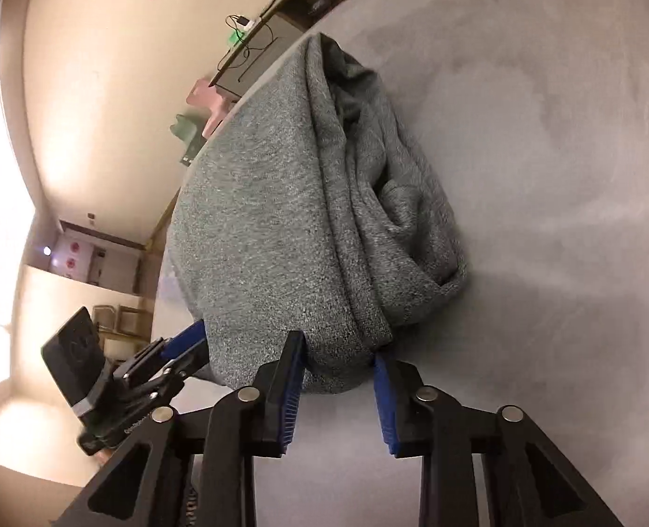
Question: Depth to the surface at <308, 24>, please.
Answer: approx. 4.2 feet

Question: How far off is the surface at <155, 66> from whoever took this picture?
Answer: approx. 5.4 feet

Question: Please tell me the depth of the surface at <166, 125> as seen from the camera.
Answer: approx. 7.5 feet

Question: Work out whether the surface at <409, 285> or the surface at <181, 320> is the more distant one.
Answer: the surface at <181, 320>

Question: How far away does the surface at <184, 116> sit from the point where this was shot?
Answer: approx. 7.3 feet

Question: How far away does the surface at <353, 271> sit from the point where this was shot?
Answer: approx. 0.4 feet

